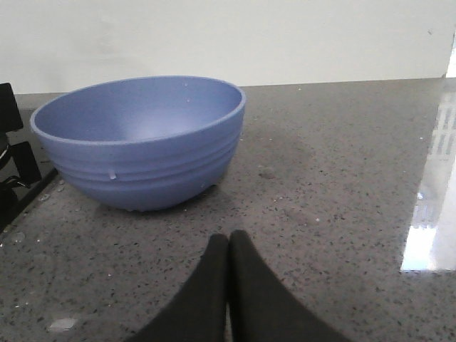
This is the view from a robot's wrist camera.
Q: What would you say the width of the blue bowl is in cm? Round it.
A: Something like 12 centimetres.
